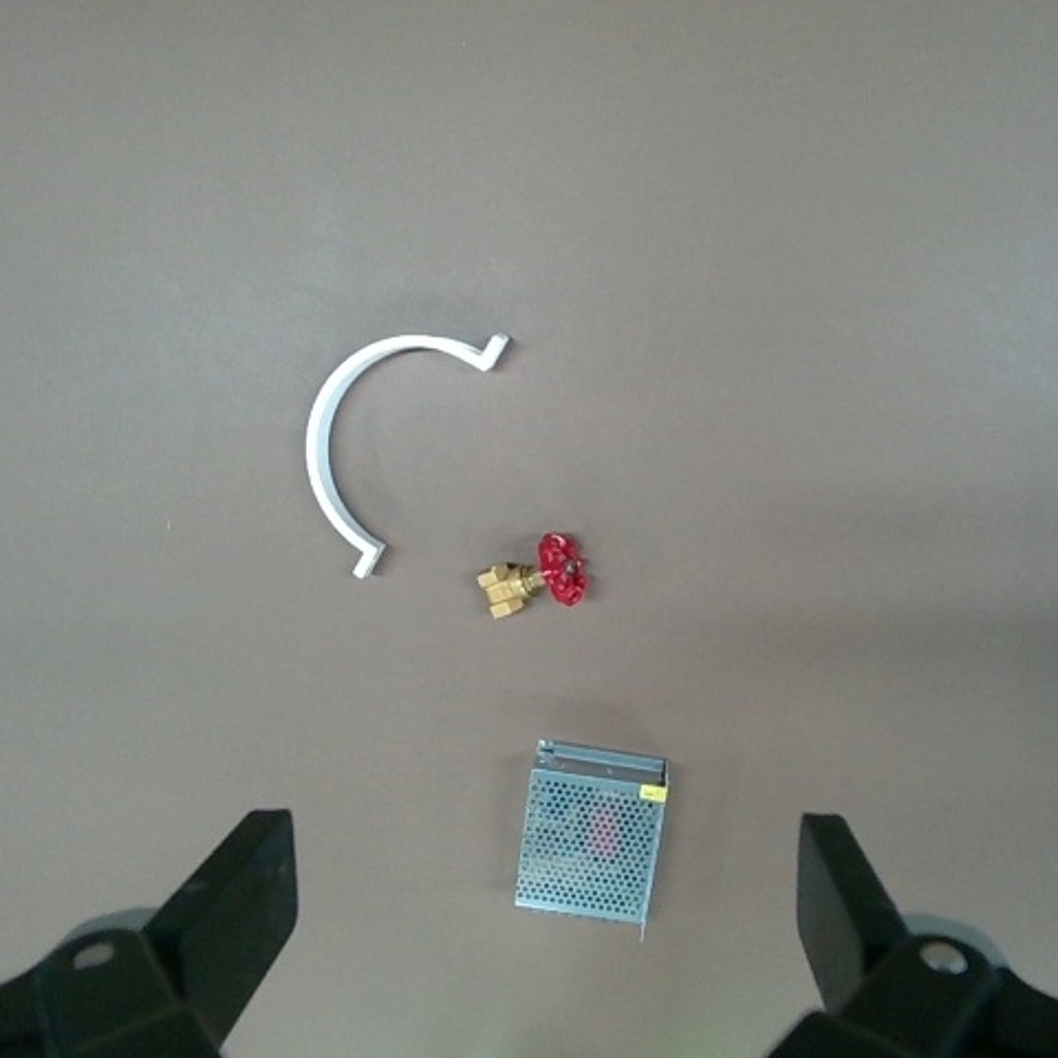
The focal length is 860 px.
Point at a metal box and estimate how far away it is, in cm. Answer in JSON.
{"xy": [596, 810], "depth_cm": 61.9}
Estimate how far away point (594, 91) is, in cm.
57.6
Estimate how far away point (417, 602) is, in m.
0.637
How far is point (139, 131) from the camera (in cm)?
59.2
